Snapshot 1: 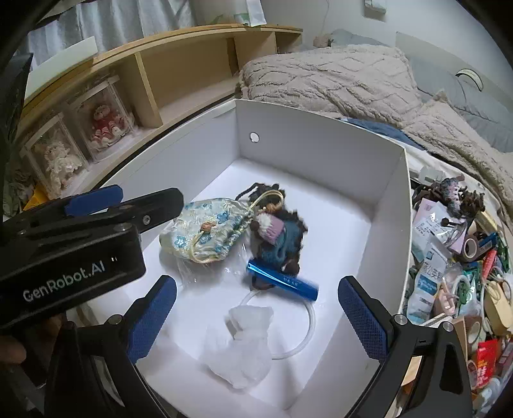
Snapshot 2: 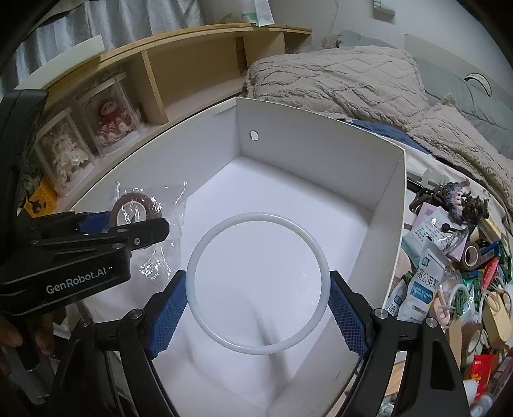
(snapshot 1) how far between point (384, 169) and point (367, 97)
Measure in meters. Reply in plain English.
Close to 0.384 m.

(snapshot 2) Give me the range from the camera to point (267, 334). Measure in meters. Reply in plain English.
Roughly 0.176 m.

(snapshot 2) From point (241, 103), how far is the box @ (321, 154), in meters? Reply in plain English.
The distance is about 0.140 m.

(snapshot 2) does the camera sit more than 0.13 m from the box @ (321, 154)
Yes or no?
Yes

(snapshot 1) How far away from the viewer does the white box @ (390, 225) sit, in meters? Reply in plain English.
Maybe 0.165 m.

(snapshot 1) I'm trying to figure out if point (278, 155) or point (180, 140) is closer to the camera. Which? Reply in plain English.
Point (180, 140), it seems.

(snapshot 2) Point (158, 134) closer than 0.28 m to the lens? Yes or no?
No

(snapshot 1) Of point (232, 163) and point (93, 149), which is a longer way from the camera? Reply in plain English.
That's point (93, 149).

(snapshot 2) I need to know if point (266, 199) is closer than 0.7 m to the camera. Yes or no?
Yes

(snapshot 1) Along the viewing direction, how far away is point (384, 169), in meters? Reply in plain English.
0.210 m, roughly.

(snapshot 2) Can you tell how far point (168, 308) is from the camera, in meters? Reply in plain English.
Depth: 0.079 m.

